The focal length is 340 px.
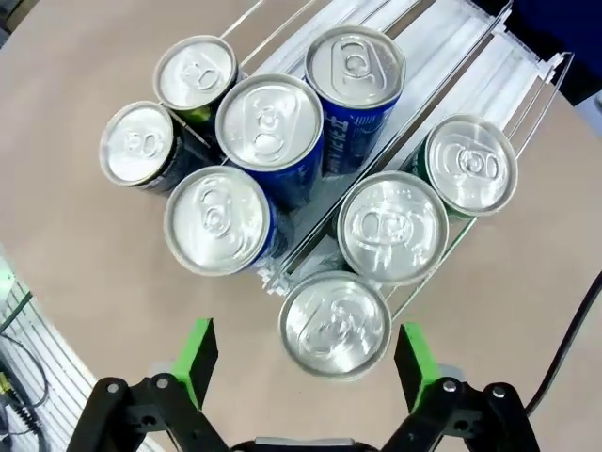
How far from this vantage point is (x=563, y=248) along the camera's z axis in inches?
10.84

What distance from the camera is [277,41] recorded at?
0.304m

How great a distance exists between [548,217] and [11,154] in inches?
25.42

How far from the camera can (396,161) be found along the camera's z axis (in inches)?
11.28

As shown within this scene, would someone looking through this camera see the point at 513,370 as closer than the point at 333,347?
No

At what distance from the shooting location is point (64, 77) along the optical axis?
0.324 m

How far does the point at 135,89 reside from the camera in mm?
314

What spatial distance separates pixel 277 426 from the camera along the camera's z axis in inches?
11.40

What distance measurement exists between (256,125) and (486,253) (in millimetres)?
242

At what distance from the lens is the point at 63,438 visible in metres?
0.441

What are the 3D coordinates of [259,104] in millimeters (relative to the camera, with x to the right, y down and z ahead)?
(-20, -63, 155)

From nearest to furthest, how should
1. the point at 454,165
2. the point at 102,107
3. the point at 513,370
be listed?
the point at 454,165
the point at 513,370
the point at 102,107

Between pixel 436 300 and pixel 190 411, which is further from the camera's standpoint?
pixel 436 300

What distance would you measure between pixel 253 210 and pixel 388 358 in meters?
0.207

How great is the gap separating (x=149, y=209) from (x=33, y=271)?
0.609 feet

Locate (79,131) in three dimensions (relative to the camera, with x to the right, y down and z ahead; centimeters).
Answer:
(-25.2, -11.9, 31.8)

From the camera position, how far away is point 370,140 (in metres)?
0.204

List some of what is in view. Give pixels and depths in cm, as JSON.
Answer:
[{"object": "lanes", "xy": [488, 56], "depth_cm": 28.3}]
